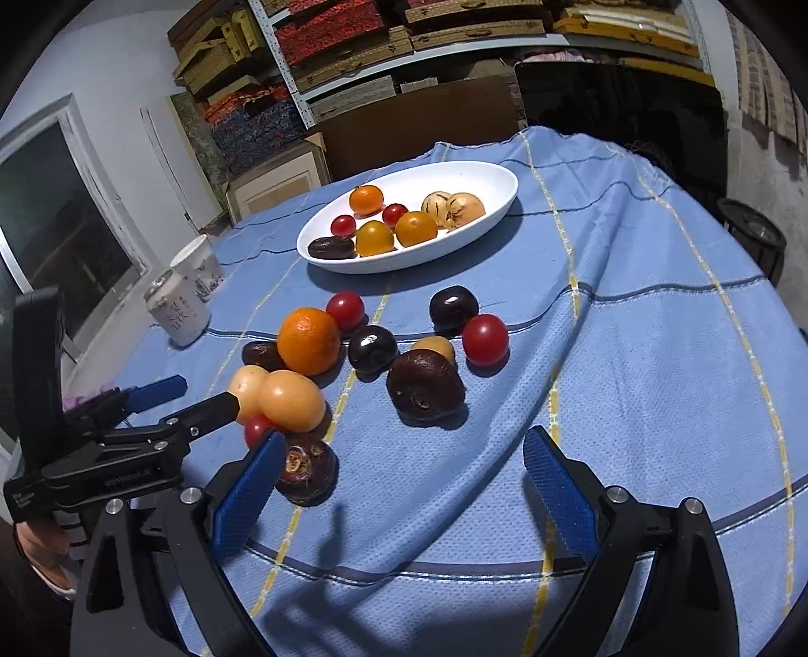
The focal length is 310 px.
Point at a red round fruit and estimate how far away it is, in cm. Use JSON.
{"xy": [484, 334], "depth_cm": 17.0}
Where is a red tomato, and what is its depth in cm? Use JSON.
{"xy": [343, 227], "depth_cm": 33.7}
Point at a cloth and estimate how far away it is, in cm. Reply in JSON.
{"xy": [618, 288], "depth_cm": 18.5}
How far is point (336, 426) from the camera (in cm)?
18.8
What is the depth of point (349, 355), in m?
0.20
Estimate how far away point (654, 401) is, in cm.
12.8
